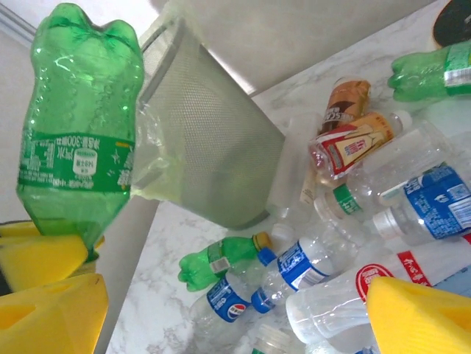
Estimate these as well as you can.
Query: Suppose the robot picks up the green plastic bottle near (x=77, y=144), then the blue bottle cap near (x=260, y=302). Which way does its hand move between the picks, right or left?
Result: Right
Query: Looking at a transparency of this image from the side where it reads correctly, is the green plastic bottle near (x=77, y=144) to the right or left?
Result: Left
Query: If both were the same real size, which would look smaller in the photo: the green plastic bottle near (x=77, y=144) or the blue bottle cap near (x=260, y=302)?
Result: The blue bottle cap
